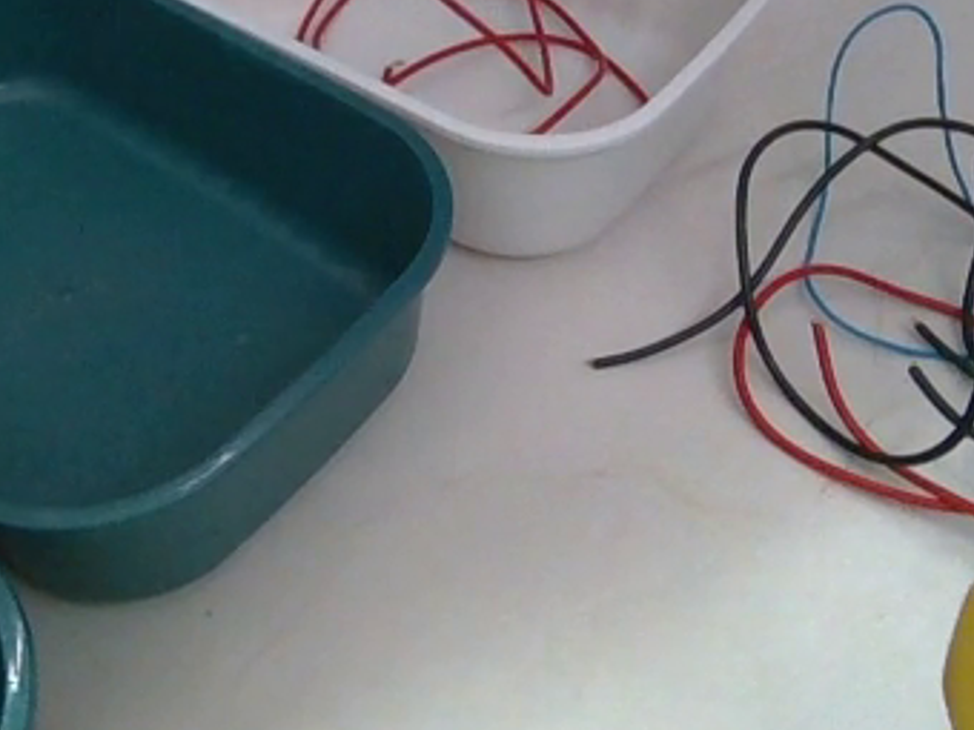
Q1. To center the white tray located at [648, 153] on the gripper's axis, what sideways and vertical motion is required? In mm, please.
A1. The gripper should go 88 mm to the right and 65 mm down.

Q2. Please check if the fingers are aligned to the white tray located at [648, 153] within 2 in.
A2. no

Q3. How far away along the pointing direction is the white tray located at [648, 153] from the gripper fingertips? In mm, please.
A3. Something like 267 mm.

